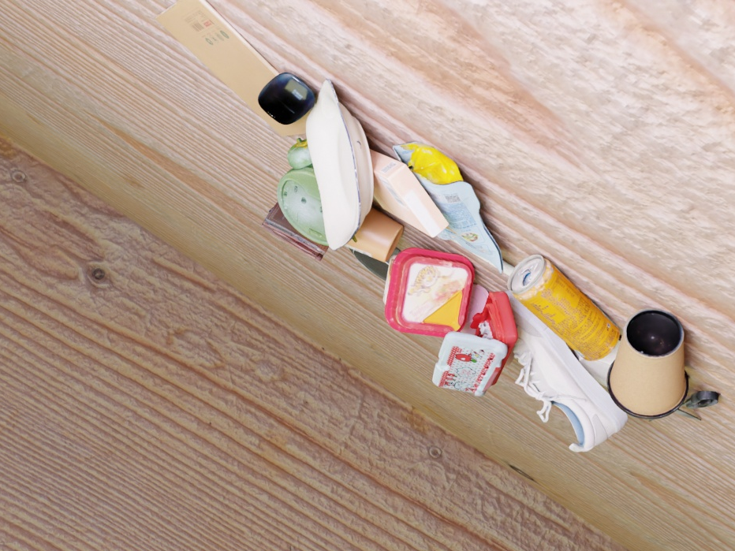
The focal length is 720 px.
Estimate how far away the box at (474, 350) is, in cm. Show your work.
Opposite edges: (505, 293), (454, 390)
Physical span parallel to the image plane: about 14.9 cm
Span in pixels = sqrt((505 - 454)^2 + (390 - 293)^2) = 110 px
Depth = focal length * physical span / span in pixels = 720 * 14.9 / 110 = 97.5 cm
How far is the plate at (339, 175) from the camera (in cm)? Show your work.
Opposite edges: (324, 80), (354, 234)
Physical span parallel to the image plane: about 17.2 cm
Span in pixels = sqrt((354 - 324)^2 + (234 - 80)^2) = 157 px
Depth = focal length * physical span / span in pixels = 720 * 17.2 / 157 = 78.9 cm
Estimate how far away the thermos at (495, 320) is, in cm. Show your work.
Opposite edges: (475, 284), (510, 354)
Physical span parallel to the image plane: about 12.2 cm
Span in pixels = sqrt((510 - 475)^2 + (354 - 284)^2) = 78 px
Depth = focal length * physical span / span in pixels = 720 * 12.2 / 78 = 112.6 cm
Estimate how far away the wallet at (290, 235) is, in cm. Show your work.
Opposite edges: (268, 212), (321, 259)
Physical span parallel to the image plane: about 10.7 cm
Span in pixels = sqrt((321 - 268)^2 + (259 - 212)^2) = 71 px
Depth = focal length * physical span / span in pixels = 720 * 10.7 / 71 = 108.5 cm
